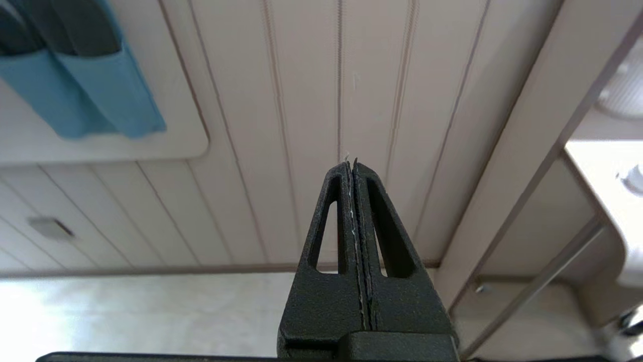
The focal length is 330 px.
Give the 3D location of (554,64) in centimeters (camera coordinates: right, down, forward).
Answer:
(38.1, -19.8, 55.6)

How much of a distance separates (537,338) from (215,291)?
3.479 feet

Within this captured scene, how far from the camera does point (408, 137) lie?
2.510 ft

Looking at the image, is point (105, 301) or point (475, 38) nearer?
point (475, 38)

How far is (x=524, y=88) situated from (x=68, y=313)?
1.511 meters

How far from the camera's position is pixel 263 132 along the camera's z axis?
2.458 feet

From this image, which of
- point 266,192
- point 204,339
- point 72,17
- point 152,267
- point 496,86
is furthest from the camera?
point 152,267

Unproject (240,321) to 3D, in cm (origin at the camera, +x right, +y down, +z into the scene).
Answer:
(-27.4, 44.9, 108.8)

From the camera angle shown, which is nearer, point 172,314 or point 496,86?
point 496,86

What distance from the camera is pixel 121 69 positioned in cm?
58.3

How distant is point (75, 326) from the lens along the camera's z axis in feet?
3.679

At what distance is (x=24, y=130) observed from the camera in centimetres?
71.3

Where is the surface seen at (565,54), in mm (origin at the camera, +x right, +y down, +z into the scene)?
(377, -202, 527)

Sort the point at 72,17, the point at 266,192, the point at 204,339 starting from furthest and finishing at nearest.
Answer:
the point at 204,339
the point at 266,192
the point at 72,17

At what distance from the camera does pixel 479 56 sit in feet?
2.048

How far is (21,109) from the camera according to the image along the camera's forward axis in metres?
0.675

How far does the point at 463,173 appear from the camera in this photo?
2.808ft

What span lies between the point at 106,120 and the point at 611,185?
2.919 feet

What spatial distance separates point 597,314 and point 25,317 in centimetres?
190.5

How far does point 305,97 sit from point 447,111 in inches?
11.92

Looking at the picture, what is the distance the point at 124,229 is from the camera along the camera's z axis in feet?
3.326

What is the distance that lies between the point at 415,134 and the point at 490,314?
729 mm

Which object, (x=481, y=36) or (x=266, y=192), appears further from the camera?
(x=266, y=192)
